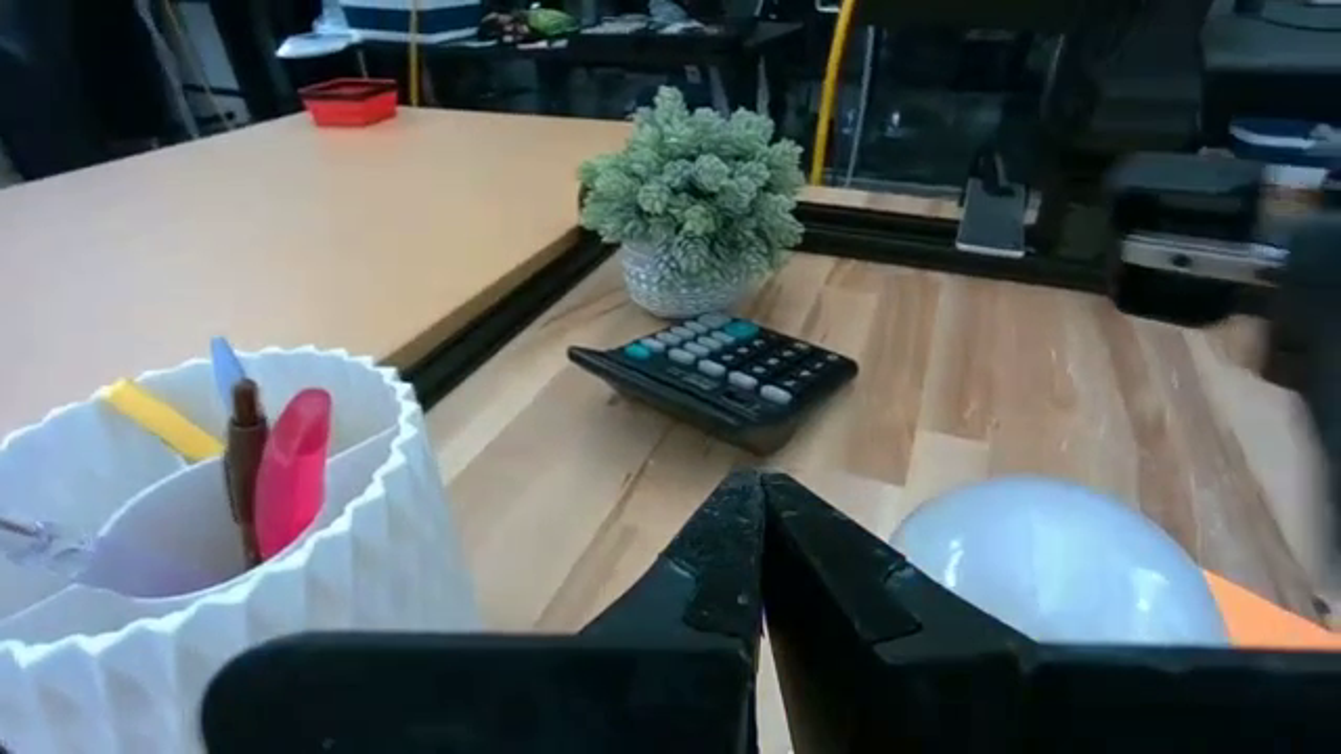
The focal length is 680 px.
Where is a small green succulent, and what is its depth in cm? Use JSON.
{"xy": [692, 195], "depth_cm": 41.9}
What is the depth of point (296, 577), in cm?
14.6
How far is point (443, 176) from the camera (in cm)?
82.9
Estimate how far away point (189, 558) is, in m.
0.199
